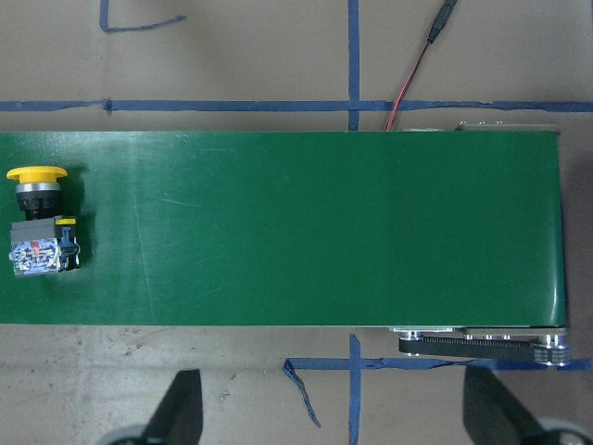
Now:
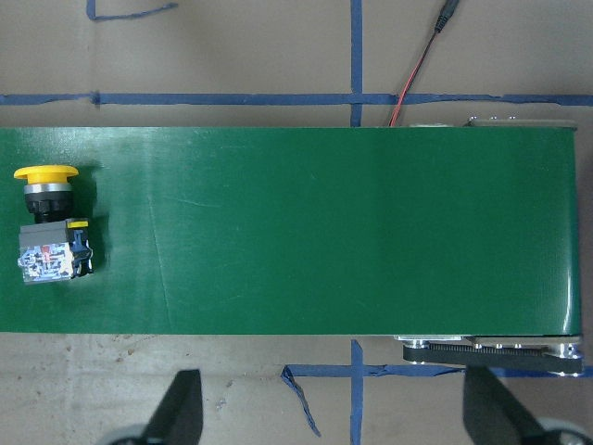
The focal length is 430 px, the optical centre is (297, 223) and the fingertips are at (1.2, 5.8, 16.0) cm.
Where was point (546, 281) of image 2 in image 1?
[532, 275]
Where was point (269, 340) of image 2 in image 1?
[270, 335]
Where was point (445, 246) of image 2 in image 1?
[435, 242]
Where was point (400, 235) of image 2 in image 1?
[392, 231]
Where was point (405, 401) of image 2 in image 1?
[402, 394]
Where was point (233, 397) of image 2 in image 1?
[236, 389]
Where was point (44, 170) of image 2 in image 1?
[35, 170]
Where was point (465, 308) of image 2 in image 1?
[456, 300]
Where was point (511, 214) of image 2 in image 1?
[499, 212]
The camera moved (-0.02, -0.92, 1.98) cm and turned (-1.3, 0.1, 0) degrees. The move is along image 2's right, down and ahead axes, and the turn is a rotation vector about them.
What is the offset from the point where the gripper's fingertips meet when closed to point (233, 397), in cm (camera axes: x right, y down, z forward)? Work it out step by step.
Same point in image 1: (236, 389)
Lens distortion: small
Without the rotation = (236, 389) rotated by (1.3, -0.1, 0) degrees = (236, 378)
Parallax in y = 378 - 397 = -19 px
Pixels from centre = 378 - 223 = 155 px
Depth = (focal length × move down - pixels from centre × move ahead) / parallax = (430 × (-0.92) - 155 × 1.98) / (-19) = (-395.6 - 306.9) / (-19) = -702.5 / (-19) = 37.0 cm
Right of the camera = (x - centre x) × depth / focal length = (233 - 297) × 37.0 / 430 = -5.5 cm
Down from the camera = (y - centre y) × depth / focal length = (397 - 223) × 37.0 / 430 = 15.0 cm
Offset = (right, down, depth) - fingertips = (-5.5, 15.0, 37.0) - (1.2, 5.8, 16.0) = (-6.7, 9.2, 21.0) cm
Between the fingers? no
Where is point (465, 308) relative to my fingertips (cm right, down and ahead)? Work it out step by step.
Same point in image 1: (456, 300)
Lens distortion: small
Without the rotation = (456, 300) rotated by (1.3, -0.1, 0) degrees = (455, 290)
Parallax in y = 290 - 308 = -18 px
Pixels from centre = 290 - 223 = 67 px
Depth = (focal length × move down - pixels from centre × move ahead) / parallax = (430 × (-0.92) - 67 × 1.98) / (-18) = (-395.6 - 132.66) / (-18) = -528.26 / (-18) = 29.3 cm
Right of the camera = (x - centre x) × depth / focal length = (465 - 297) × 29.3 / 430 = 11.4 cm
Down from the camera = (y - centre y) × depth / focal length = (308 - 223) × 29.3 / 430 = 5.8 cm
Offset = (right, down, depth) - fingertips = (11.4, 5.8, 29.3) - (1.2, 5.8, 16.0) = (10.2, 0.0, 13.3) cm
Between the fingers? no
